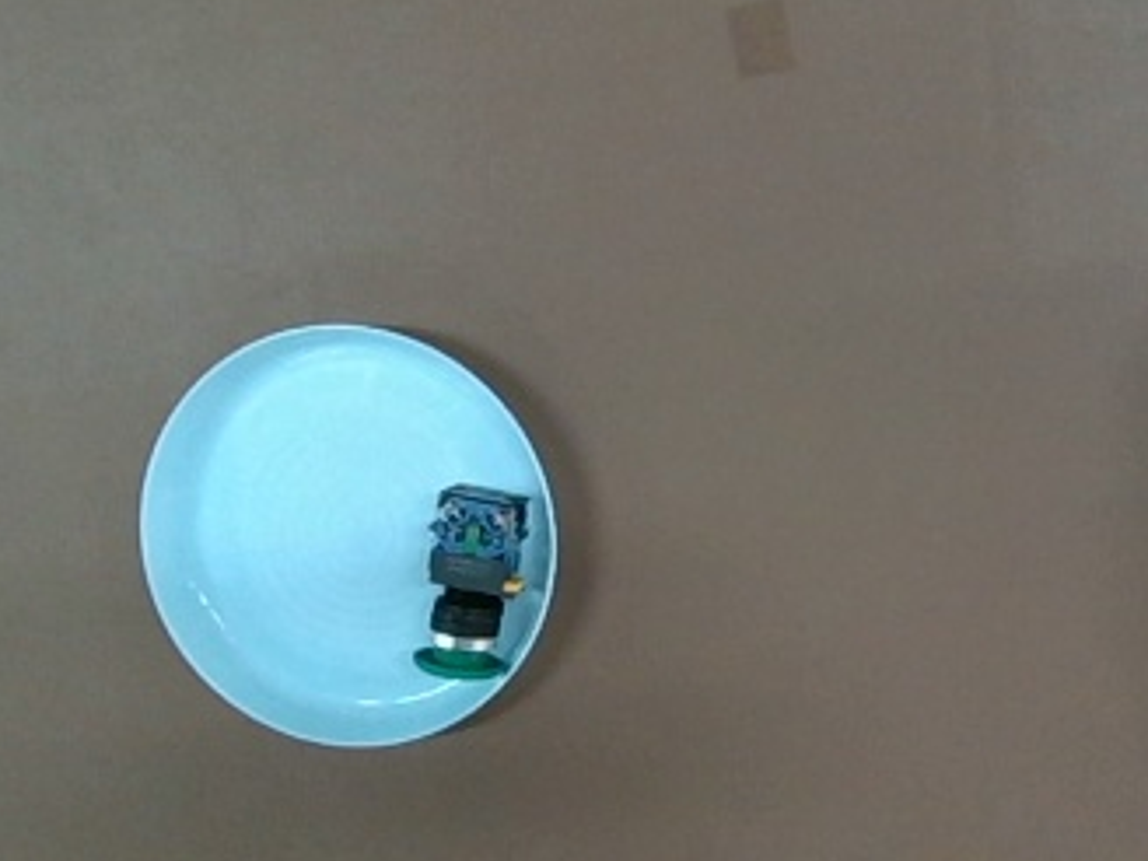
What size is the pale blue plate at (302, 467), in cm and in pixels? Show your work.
Real size ≈ 18.1 cm
Edges: (348, 327), (348, 743)
Size in the image = 743 − 327 = 416 px
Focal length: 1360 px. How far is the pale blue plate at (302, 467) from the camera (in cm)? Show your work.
Depth = focal length × real size / size in the image = 1360 × 18.1 / 416 = 59.2 cm
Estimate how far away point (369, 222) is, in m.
0.58
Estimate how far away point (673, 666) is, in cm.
59.1
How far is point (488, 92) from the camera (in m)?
0.57
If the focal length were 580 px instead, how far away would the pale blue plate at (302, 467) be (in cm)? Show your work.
Depth = focal length × real size / size in the image = 580 × 18.1 / 416 = 25.2 cm
